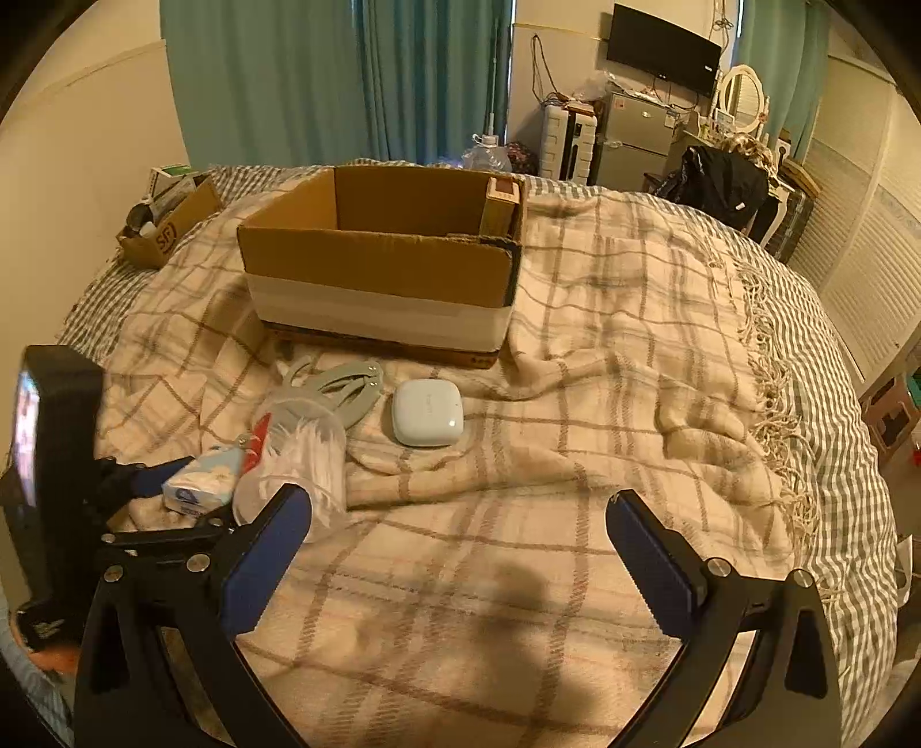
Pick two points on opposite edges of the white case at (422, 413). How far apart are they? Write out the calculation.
Physical span ≈ 4.9 cm
Edge pixels: (391, 413), (463, 413)
Span in the image = 463 - 391 = 72 px
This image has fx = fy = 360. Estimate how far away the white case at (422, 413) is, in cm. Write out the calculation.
Distance = focal length · physical span / span in the image = 360 · 4.9 / 72 = 24.5 cm
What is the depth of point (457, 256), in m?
0.212
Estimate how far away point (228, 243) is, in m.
0.360
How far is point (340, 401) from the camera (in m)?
0.248
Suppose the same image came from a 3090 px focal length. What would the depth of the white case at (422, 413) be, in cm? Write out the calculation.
Distance = focal length · physical span / span in the image = 3090 · 4.9 / 72 = 210.3 cm
